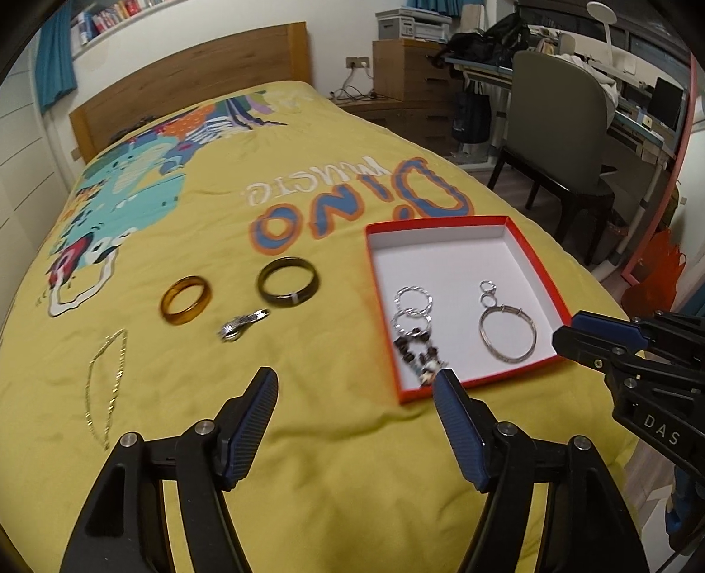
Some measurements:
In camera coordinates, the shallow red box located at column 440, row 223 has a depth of 34 centimetres.
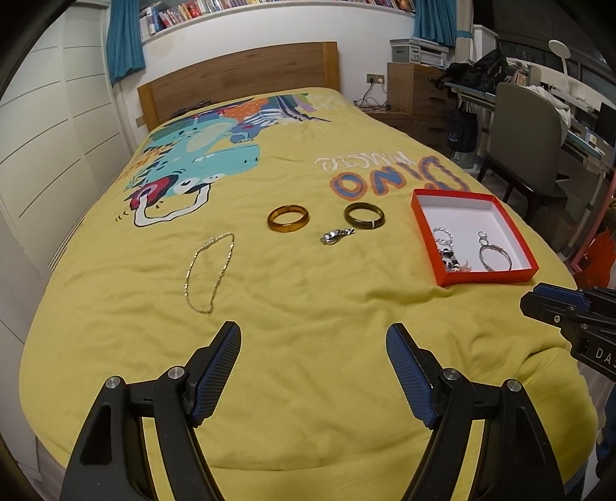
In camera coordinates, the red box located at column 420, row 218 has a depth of 39 centimetres.
